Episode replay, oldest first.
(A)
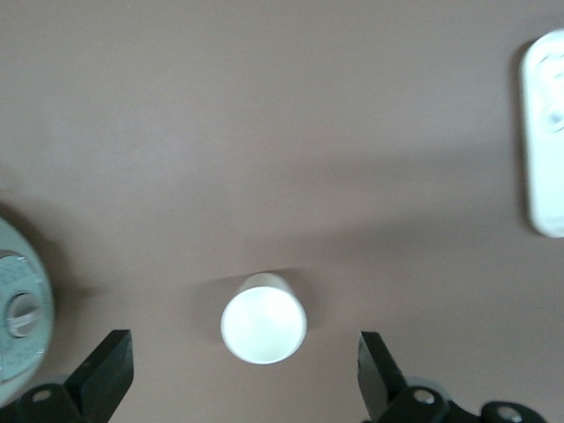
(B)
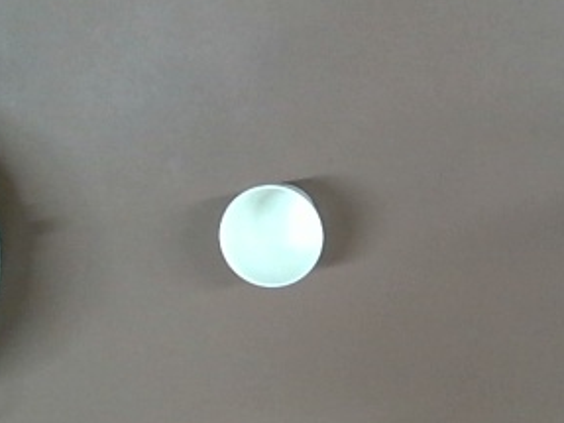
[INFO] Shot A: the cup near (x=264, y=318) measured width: 79 millimetres.
